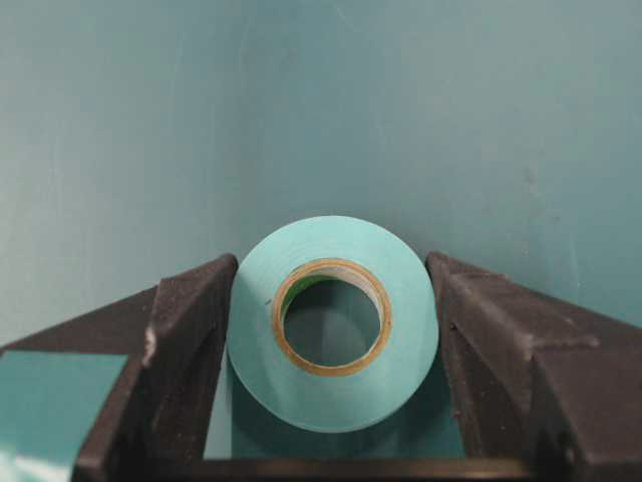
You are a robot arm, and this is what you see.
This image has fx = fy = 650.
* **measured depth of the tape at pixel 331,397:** 15 centimeters.
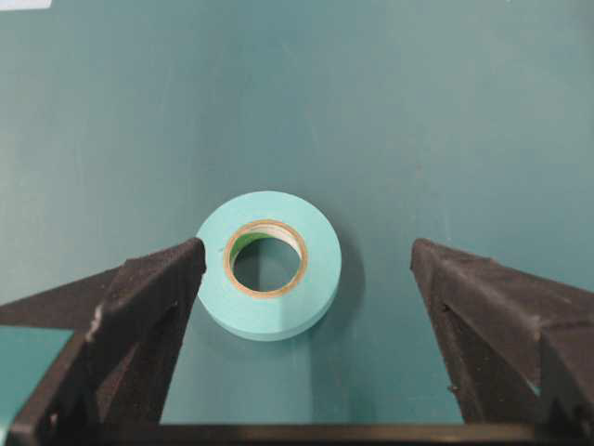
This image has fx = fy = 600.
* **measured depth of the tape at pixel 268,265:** 22 centimeters.
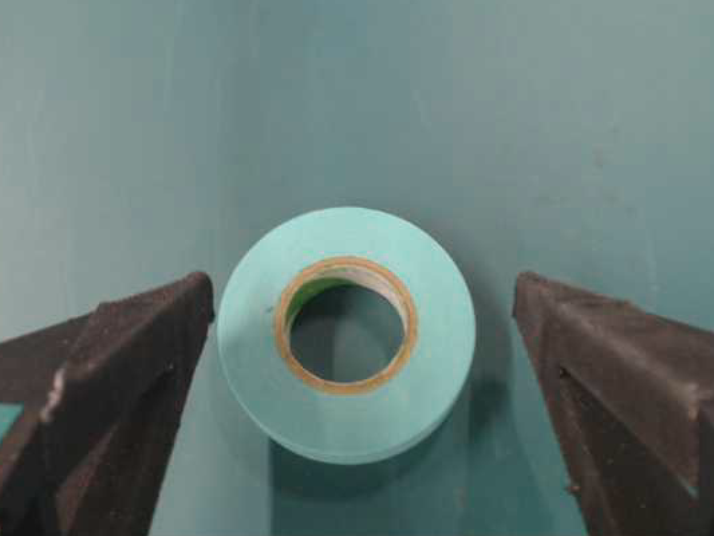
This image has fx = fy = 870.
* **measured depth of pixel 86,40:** 22 centimeters.
